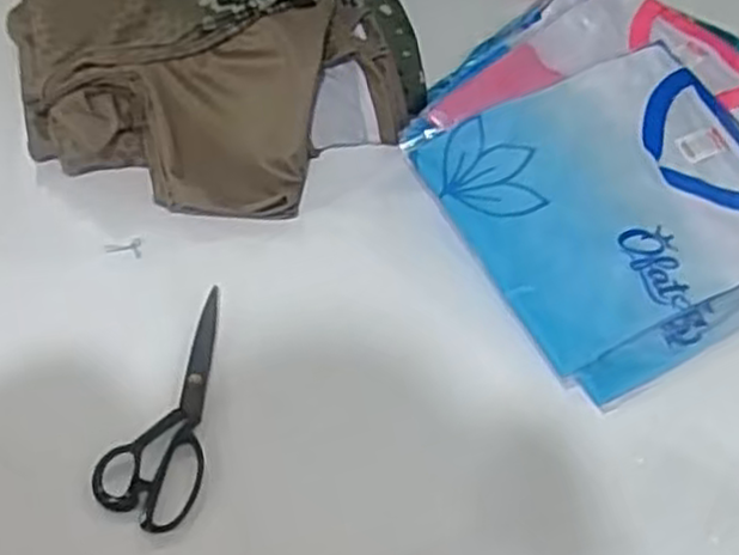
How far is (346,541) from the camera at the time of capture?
65.4cm

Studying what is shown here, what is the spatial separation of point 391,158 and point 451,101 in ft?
0.271

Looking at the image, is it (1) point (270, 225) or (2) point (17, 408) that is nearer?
(2) point (17, 408)

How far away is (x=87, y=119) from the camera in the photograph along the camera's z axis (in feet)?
2.791

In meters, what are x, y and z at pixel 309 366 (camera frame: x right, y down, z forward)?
(-0.052, 0.076, 0.761)

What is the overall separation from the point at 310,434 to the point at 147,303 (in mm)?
195

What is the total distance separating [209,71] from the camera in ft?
2.878

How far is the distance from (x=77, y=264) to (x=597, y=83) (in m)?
0.530

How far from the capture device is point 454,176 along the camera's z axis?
81.9 centimetres

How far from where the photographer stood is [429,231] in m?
0.817

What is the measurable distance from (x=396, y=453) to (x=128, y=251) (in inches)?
12.53

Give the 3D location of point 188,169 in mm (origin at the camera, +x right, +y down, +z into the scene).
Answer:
(-175, -105, 862)

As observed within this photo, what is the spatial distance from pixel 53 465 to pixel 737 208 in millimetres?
639

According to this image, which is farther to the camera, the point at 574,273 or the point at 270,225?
the point at 270,225

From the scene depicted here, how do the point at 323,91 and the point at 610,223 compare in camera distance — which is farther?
the point at 323,91

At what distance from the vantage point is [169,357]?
769 millimetres

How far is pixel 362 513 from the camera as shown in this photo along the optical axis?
2.192ft

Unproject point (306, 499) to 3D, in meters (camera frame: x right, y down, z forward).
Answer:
(-0.048, 0.169, 0.677)

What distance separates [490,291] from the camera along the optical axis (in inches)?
30.71

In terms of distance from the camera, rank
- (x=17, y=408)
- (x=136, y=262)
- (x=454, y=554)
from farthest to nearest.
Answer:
1. (x=136, y=262)
2. (x=17, y=408)
3. (x=454, y=554)

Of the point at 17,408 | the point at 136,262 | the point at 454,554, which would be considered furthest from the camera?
the point at 136,262

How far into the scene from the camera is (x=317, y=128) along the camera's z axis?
891 mm

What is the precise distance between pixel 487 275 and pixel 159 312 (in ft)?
0.956
